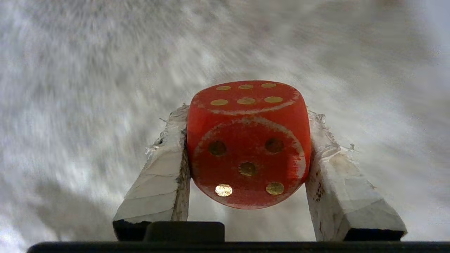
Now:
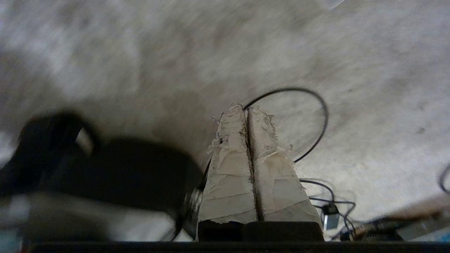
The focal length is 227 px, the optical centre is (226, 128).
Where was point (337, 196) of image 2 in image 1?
out of view
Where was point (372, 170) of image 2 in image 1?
out of view
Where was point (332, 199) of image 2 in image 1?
out of view
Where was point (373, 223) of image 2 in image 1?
out of view
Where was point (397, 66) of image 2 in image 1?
out of view
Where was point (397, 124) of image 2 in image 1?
out of view
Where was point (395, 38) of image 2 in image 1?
out of view
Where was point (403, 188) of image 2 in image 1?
out of view
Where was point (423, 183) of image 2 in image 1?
out of view
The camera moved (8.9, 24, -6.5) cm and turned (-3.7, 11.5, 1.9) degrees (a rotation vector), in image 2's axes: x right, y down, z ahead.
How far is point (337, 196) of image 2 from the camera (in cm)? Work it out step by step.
Same point in image 1: out of view, so can't triangulate
Depth ≈ 74.7 cm
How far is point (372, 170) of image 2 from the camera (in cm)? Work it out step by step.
Same point in image 1: out of view, so can't triangulate
Depth ≈ 67.5 cm
